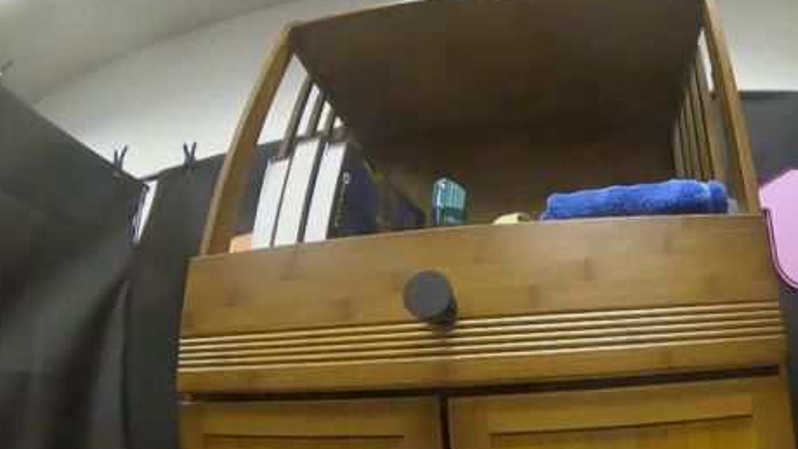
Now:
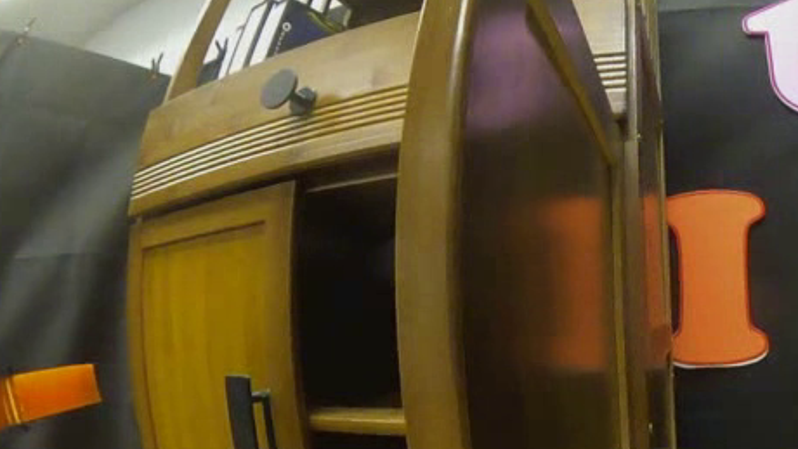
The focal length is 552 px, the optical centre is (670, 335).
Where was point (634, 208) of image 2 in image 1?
[772, 435]
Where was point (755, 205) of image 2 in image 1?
hidden
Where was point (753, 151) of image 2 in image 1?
hidden
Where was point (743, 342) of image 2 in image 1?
out of view
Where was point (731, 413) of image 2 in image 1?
out of view
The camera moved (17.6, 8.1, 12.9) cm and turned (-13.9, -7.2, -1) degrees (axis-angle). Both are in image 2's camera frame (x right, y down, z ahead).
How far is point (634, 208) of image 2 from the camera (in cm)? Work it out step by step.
Match in image 1: (772, 435)
Lens distortion: too large to triangulate
Depth ≈ 38.0 cm
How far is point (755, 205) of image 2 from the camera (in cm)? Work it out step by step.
Match in image 1: hidden, so can't triangulate
Depth ≈ 91.0 cm
